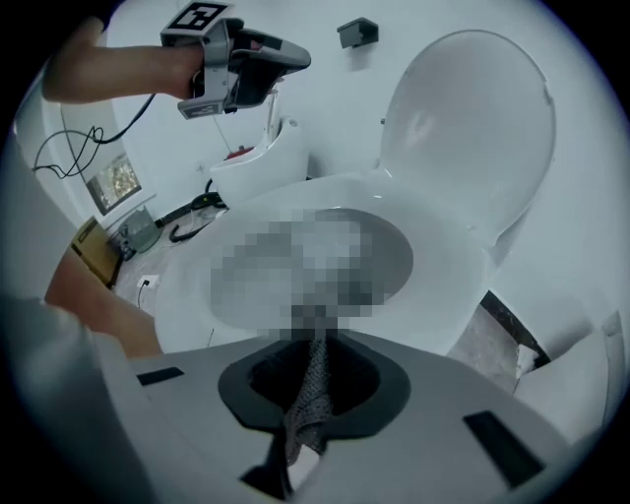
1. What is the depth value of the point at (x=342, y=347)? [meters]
I'd estimate 0.079 m.
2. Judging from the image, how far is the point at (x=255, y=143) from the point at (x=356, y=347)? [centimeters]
183.9 cm or so.
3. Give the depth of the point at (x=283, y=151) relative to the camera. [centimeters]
It's 78.8 cm away.
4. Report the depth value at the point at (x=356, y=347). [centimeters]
About 7.2 cm from the camera.
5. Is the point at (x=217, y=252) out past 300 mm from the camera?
nope
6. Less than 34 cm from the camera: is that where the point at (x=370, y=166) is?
nope
